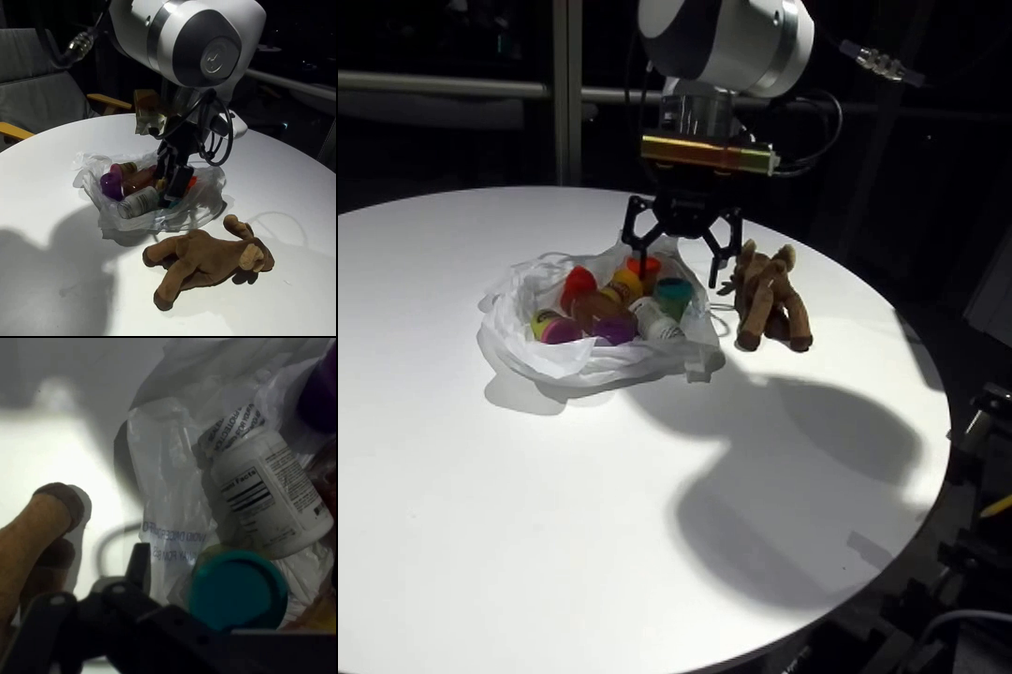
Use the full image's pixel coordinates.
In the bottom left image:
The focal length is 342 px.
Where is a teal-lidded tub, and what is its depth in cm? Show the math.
Pixel: (238, 589)
Opposite edges: (188, 590), (287, 590)
Apparent span = 287 - 188 = 99 px
Actual span: about 5.1 cm
Depth = focal length * actual span / apparent span = 342 * 5.1 / 99 = 17.6 cm
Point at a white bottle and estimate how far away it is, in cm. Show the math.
Pixel: (275, 497)
Opposite edges: (222, 418), (304, 548)
Apparent span = sqrt((304 - 222)^2 + (548 - 418)^2) = 154 px
Actual span: about 8.2 cm
Depth = focal length * actual span / apparent span = 342 * 8.2 / 154 = 18.2 cm
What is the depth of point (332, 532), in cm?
22.6
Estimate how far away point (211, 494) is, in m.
0.206
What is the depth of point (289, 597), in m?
0.223
